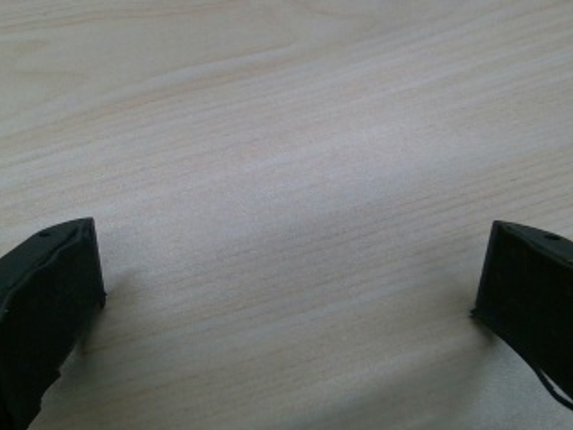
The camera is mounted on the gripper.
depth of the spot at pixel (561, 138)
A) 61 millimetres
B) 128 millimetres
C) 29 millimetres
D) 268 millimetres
B)
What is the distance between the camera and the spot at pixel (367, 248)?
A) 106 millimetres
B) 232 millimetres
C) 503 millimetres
A)
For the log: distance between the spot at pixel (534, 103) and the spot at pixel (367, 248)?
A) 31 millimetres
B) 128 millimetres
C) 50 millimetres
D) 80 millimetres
D)
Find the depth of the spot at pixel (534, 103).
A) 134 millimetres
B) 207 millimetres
A)
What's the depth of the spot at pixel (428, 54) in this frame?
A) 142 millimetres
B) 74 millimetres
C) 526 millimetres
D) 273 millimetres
A)
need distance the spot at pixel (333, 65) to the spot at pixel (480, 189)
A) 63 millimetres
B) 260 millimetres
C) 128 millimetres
A)
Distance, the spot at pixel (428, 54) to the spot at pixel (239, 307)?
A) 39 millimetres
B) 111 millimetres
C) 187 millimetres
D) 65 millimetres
B)
